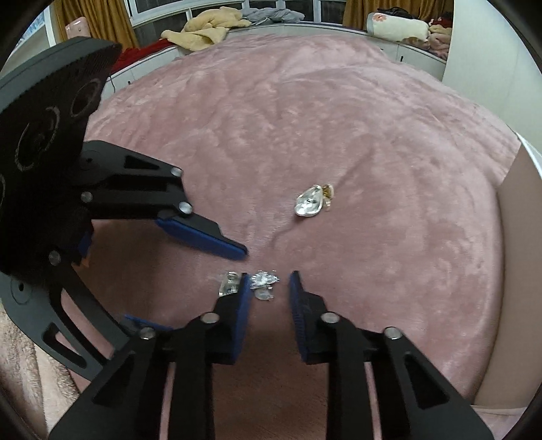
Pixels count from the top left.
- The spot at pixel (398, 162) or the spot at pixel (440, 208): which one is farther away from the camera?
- I think the spot at pixel (398, 162).
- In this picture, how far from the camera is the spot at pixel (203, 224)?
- Somewhere near 12.2 cm.
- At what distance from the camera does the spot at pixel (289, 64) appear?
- It's 26.9 cm away.
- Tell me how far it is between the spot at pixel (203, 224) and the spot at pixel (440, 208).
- Roughly 19.2 cm.
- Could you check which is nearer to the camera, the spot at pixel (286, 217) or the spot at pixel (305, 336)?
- The closer one is the spot at pixel (305, 336).
